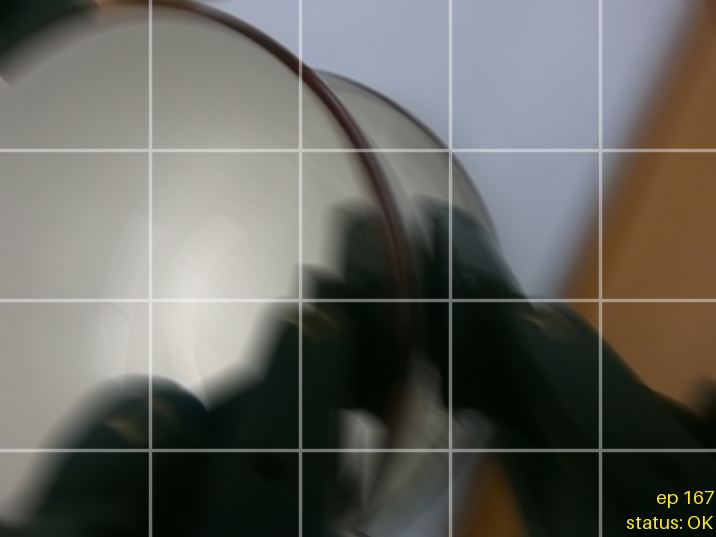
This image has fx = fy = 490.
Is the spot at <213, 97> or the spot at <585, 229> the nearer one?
spot at <213, 97>

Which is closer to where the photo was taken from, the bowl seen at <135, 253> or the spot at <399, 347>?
spot at <399, 347>

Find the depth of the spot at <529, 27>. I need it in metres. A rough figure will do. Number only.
0.20

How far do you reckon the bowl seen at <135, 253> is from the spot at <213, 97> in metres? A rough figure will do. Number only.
0.07

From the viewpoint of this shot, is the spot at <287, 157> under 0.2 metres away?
yes

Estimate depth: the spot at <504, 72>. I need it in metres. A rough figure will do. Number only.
0.20

